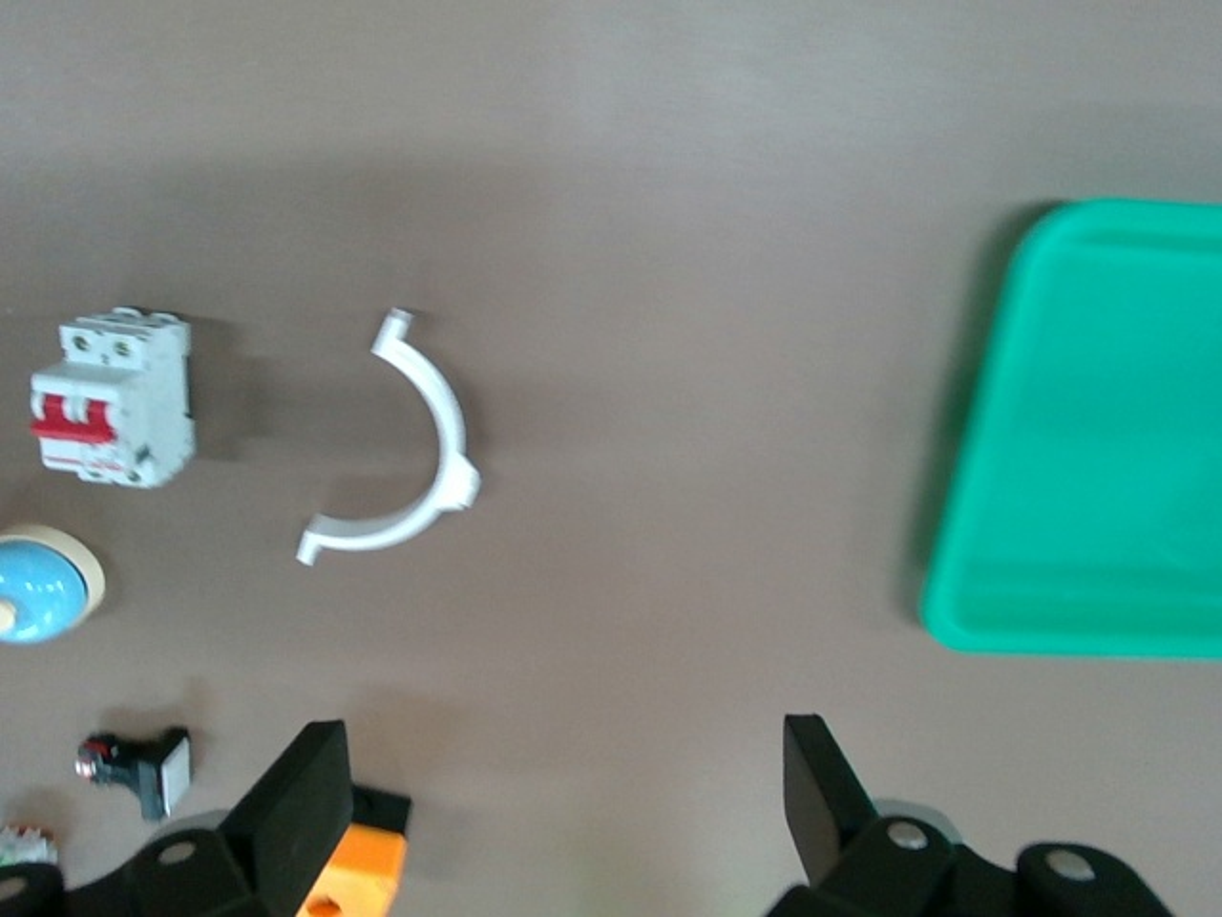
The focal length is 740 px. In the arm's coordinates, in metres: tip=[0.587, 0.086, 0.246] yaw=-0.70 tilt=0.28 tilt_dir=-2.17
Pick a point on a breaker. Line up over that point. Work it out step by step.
Breaker: at (111, 411)
Spot straight below the gripper: (574, 390)
Error right in the picture ~ -0.204 m
Error up in the picture ~ 0.016 m, after correcting for the viewing angle (in raw pixels, the point is below the landing spot)
Picture right, in the arm's axes = (cos(yaw), sin(yaw)) = (cos(-0.70), sin(-0.70)) = (0.765, -0.644)
Picture up, in the arm's axes = (-sin(yaw), cos(yaw)) = (0.644, 0.765)
Move = error right * picture right + error up * picture up = -0.204 * (0.765, -0.644) + 0.016 * (0.644, 0.765) = (-0.146, 0.144) m
New position = tip + move = (0.587, 0.086) + (-0.146, 0.144) = (0.441, 0.230) m
Length of the move = sqrt((-0.146)**2 + 0.144**2) = 0.205 m
Lined up already (within 0.02 m)? 0.205 >= 0.02, so no
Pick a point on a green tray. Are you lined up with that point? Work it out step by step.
Green tray: at (1079, 539)
Spot straight below the gripper: (574, 390)
Error right in the picture ~ 0.308 m
Error up in the picture ~ -0.104 m
Picture right, in the arm's axes = (cos(yaw), sin(yaw)) = (cos(-0.70), sin(-0.70)) = (0.765, -0.644)
Picture up, in the arm's axes = (-sin(yaw), cos(yaw)) = (0.644, 0.765)
Move = error right * picture right + error up * picture up = 0.308 * (0.765, -0.644) + (-0.104) * (0.644, 0.765) = (0.169, -0.278) m
New position = tip + move = (0.587, 0.086) + (0.169, -0.278) = (0.756, -0.192) m
Length of the move = sqrt(0.169**2 + (-0.278)**2) = 0.325 m
Lined up (within 0.02 m)? 0.325 >= 0.02, so no
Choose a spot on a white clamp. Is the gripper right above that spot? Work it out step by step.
White clamp: at (455, 486)
Spot straight below the gripper: (574, 390)
Error right in the picture ~ -0.066 m
Error up in the picture ~ -0.047 m
Picture right, in the arm's axes = (cos(yaw), sin(yaw)) = (cos(-0.70), sin(-0.70)) = (0.765, -0.644)
Picture up, in the arm's axes = (-sin(yaw), cos(yaw)) = (0.644, 0.765)
Move = error right * picture right + error up * picture up = -0.066 * (0.765, -0.644) + (-0.047) * (0.644, 0.765) = (-0.081, 0.007) m
New position = tip + move = (0.587, 0.086) + (-0.081, 0.007) = (0.506, 0.093) m
Length of the move = sqrt((-0.081)**2 + 0.007**2) = 0.081 m
Lined up (within 0.02 m)? 0.081 >= 0.02, so no
